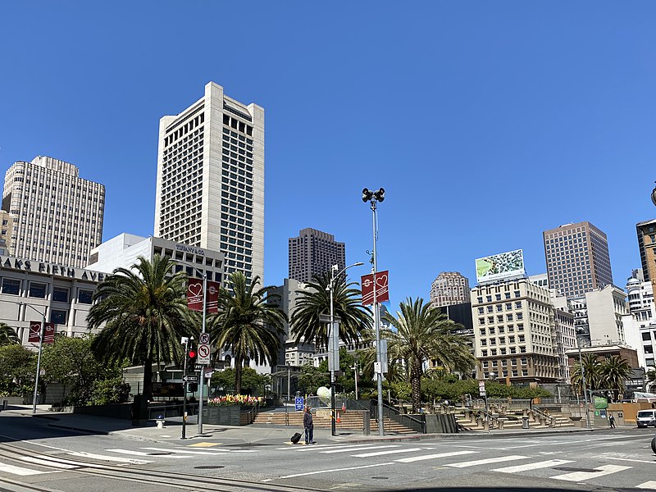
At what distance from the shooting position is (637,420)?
59.4 m

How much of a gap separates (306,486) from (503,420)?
150ft

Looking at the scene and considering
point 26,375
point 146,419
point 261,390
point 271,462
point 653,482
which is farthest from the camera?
point 261,390

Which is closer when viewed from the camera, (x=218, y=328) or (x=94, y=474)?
(x=94, y=474)

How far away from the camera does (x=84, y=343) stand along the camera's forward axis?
51500 mm

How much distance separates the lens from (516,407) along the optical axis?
224 ft

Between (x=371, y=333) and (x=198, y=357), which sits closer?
(x=198, y=357)

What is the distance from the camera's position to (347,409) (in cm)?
4053

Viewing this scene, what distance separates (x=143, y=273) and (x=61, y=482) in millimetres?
29754

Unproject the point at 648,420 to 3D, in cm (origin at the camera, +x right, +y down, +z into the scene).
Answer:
(3275, 1782, 5769)

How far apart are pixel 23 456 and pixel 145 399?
2185 centimetres

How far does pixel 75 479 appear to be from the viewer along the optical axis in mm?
13250

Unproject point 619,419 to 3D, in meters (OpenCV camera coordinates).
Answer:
(36.86, 21.93, 71.31)

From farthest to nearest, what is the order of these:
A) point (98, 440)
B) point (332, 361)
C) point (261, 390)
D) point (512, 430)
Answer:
point (261, 390), point (512, 430), point (332, 361), point (98, 440)

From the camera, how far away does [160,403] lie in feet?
171

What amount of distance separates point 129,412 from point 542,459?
109 ft

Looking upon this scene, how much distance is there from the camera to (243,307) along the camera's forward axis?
5122 centimetres

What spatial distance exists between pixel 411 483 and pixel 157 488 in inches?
209

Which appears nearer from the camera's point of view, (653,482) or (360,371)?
(653,482)

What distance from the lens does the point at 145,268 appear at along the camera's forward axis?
41.2 metres

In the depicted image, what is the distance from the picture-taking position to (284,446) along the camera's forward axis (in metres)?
24.5

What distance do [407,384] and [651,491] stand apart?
2158 inches

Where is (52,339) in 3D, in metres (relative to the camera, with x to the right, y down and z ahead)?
(-24.50, 8.36, 50.22)
